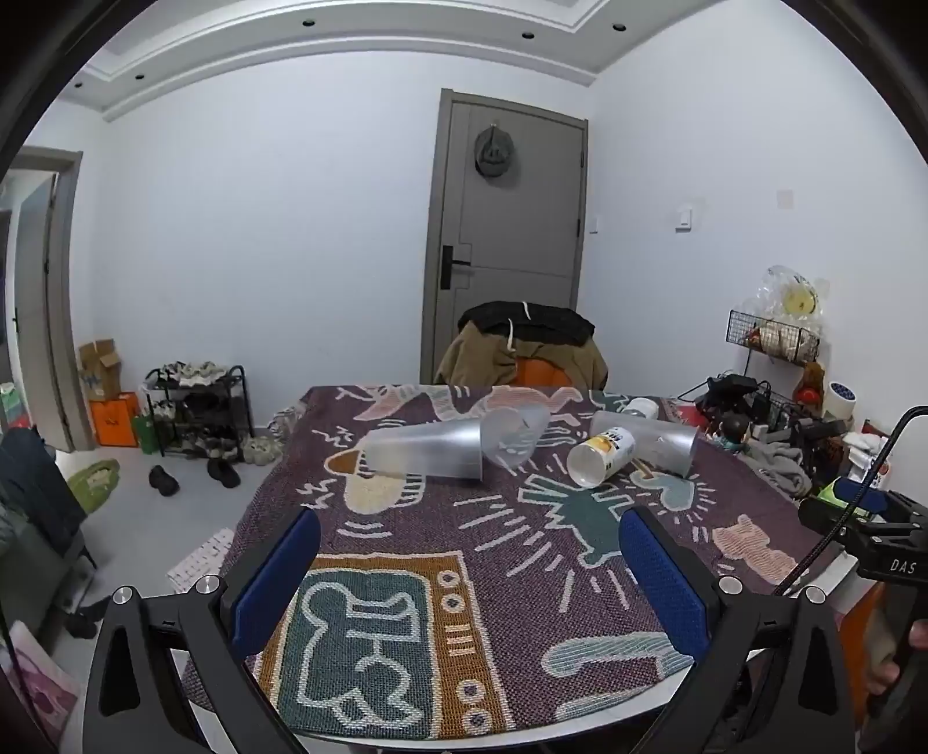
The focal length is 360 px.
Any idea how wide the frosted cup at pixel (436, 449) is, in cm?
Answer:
Approximately 6.5 centimetres.
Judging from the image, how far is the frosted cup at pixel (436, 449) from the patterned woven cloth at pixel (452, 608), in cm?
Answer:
Approximately 21.0 centimetres.
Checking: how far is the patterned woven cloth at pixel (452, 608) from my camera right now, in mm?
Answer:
Approximately 271 millimetres.
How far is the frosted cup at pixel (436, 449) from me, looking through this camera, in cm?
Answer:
Approximately 44.2 centimetres.
